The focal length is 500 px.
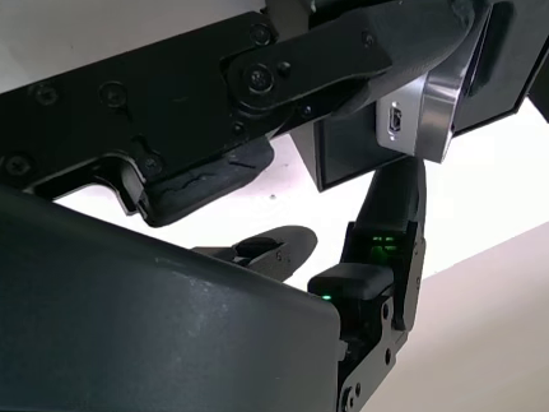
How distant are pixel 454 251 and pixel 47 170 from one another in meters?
0.611

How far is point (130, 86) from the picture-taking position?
8.1 cm

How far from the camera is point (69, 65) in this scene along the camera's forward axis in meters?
0.140

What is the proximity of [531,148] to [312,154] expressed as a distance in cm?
28.7

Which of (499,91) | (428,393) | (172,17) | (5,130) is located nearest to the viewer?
(5,130)

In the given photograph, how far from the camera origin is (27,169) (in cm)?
7.5

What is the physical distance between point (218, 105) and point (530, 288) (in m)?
1.101

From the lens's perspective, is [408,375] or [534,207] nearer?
[534,207]

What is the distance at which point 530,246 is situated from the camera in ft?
3.431

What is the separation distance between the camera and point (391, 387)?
3.348ft

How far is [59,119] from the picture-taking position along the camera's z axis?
77mm

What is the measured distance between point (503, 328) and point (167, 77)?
3.561 ft

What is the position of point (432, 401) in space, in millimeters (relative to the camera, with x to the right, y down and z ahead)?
(315, 387, 997)

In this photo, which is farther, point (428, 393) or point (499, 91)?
point (428, 393)

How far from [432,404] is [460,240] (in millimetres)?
558

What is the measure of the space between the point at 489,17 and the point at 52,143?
0.124m

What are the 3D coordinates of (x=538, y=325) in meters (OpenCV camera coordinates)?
(0.539, 0.245, 1.003)

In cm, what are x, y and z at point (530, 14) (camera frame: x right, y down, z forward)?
(7.5, -5.6, 13.9)

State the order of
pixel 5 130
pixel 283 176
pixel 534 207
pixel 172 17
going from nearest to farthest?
pixel 5 130, pixel 172 17, pixel 283 176, pixel 534 207

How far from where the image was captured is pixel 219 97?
0.087m

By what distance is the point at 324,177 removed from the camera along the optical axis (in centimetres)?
17.2

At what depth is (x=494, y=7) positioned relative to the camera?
5.39 inches

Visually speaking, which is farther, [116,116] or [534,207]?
[534,207]
